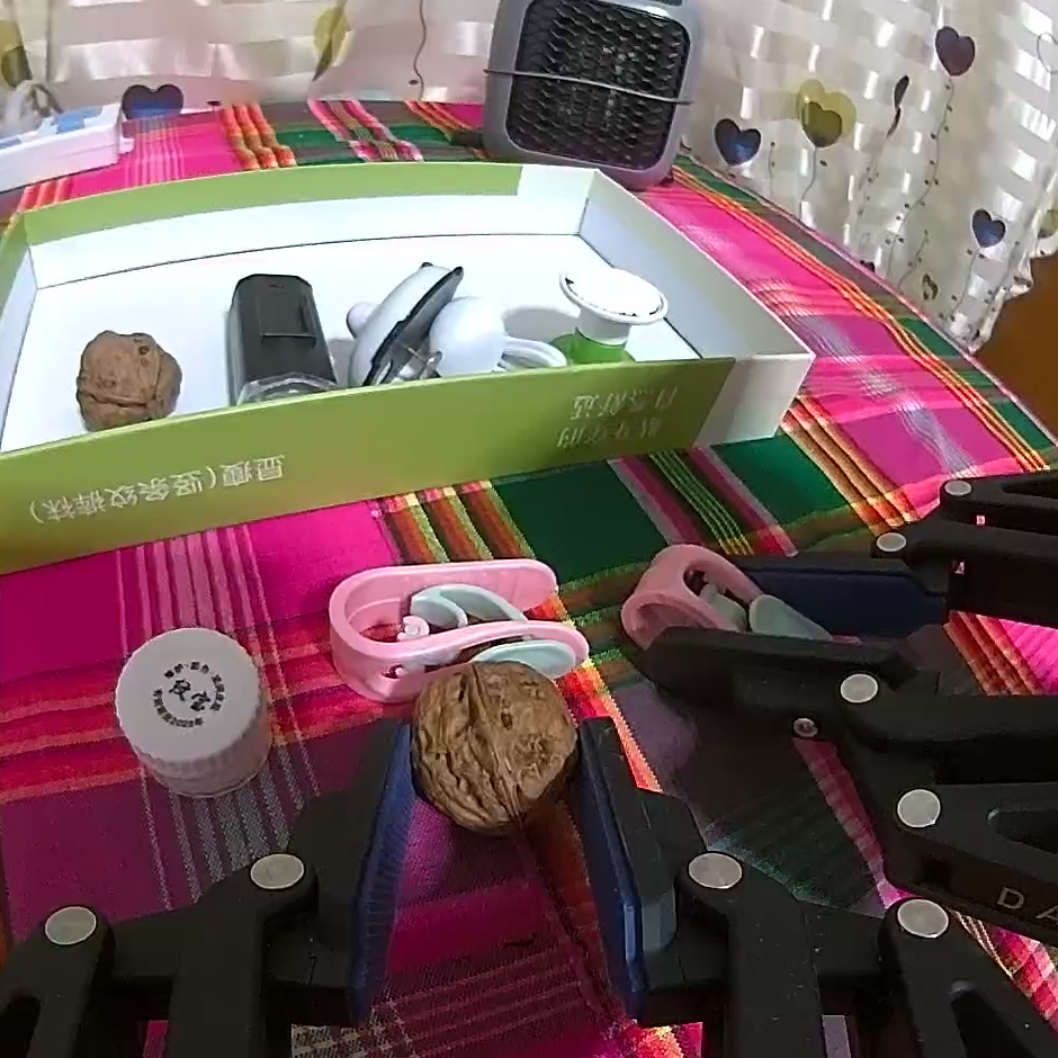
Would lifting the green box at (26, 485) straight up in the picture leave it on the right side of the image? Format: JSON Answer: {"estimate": "no"}
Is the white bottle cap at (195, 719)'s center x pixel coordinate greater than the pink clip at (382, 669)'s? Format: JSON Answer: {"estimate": "no"}
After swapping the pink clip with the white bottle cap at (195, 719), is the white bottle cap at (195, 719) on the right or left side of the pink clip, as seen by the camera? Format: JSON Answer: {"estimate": "right"}
